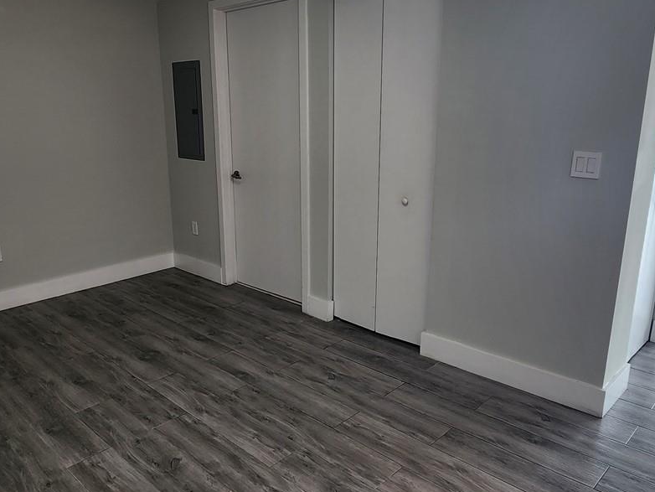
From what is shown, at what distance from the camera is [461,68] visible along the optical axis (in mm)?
2879

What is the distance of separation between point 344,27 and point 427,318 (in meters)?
1.90

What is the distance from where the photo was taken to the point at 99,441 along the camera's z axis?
8.01 ft

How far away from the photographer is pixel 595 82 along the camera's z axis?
249cm

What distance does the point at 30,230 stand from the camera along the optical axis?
4.01 meters

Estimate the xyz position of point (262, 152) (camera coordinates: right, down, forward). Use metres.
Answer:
(-0.54, -0.74, 4.14)

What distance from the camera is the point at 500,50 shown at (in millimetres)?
2734

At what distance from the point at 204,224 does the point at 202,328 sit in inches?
51.4

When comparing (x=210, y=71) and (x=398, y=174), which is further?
(x=210, y=71)

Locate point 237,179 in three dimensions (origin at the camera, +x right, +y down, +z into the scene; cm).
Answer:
(-79, -56, 441)

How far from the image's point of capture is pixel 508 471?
2353 mm

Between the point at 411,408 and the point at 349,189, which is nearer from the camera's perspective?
the point at 411,408

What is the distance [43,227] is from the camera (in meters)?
4.09

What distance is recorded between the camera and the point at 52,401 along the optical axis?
2738 millimetres

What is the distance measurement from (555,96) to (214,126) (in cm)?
267

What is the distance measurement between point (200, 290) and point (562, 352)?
9.29 ft

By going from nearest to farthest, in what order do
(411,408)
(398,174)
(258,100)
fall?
(411,408) → (398,174) → (258,100)

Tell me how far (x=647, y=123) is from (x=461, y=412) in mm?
1601

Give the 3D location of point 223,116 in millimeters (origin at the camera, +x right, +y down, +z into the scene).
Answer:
(-881, -1062, 4268)

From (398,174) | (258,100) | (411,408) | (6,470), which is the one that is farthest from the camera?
(258,100)

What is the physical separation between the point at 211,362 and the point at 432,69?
2.16 metres

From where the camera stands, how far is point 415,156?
10.5ft

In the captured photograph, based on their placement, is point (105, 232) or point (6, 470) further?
point (105, 232)
